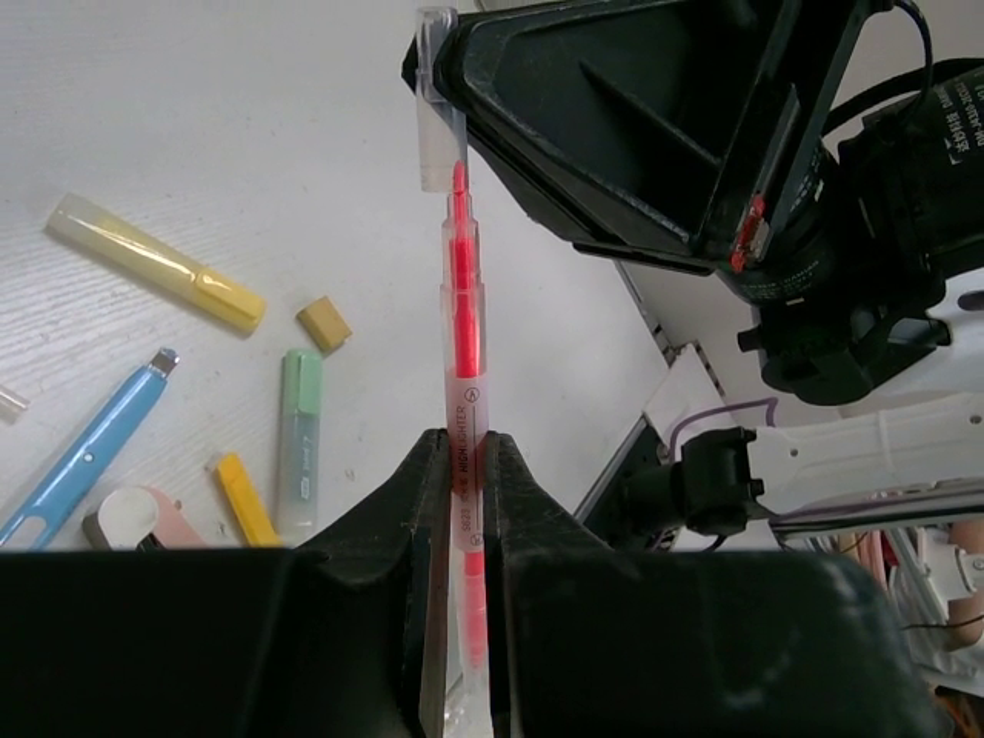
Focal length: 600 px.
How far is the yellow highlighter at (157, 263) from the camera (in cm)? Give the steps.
Actual size ≈ 2.2 cm
Edges: (149, 281), (167, 246)
Size in pixels = √((167 − 149)² + (281 − 246)²) = 39 px
Depth = focal length × actual size / size in pixels = 600 × 2.2 / 39 = 33.8 cm
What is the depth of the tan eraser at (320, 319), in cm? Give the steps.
Actual size ≈ 3.3 cm
Edges: (311, 305), (339, 345)
Size in pixels = √((339 − 311)² + (345 − 305)²) = 49 px
Depth = focal length × actual size / size in pixels = 600 × 3.3 / 49 = 40.4 cm
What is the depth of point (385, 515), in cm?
9.1
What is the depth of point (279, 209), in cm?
42.0
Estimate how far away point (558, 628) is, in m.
0.032
